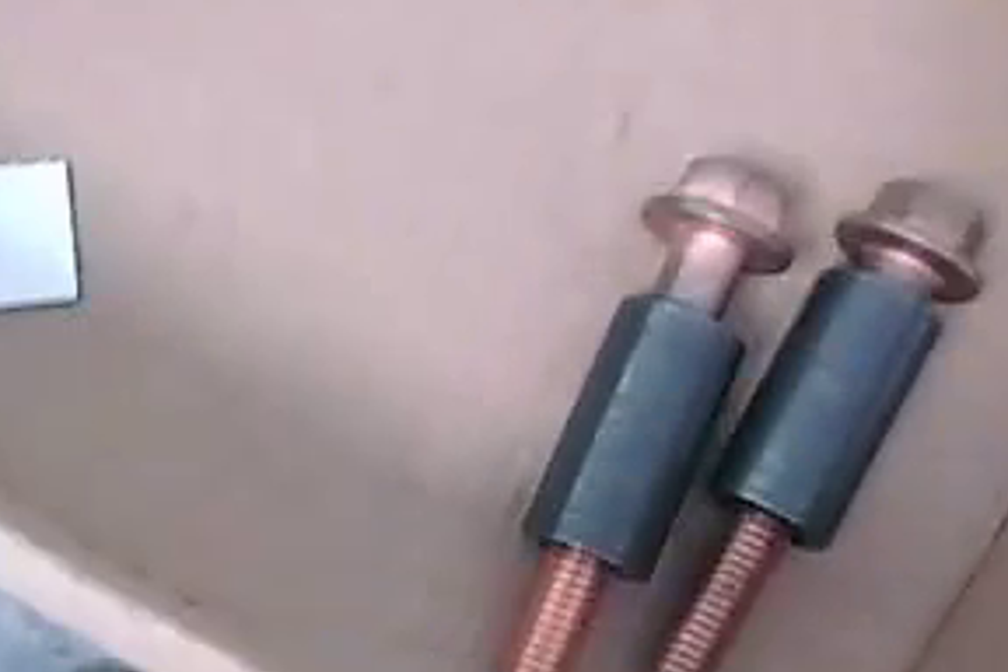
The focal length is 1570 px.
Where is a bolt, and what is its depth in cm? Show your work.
Pixel: (841, 376)
Opposite edges: (750, 408), (862, 474)
Apparent size = √((862 − 750)² + (474 − 408)²) = 130 px
Physical size ≈ 1.6 cm
Depth = focal length × physical size / apparent size = 1570 × 1.6 / 130 = 19.3 cm
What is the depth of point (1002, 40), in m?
0.223
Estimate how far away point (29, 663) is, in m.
0.207
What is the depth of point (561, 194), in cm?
21.5
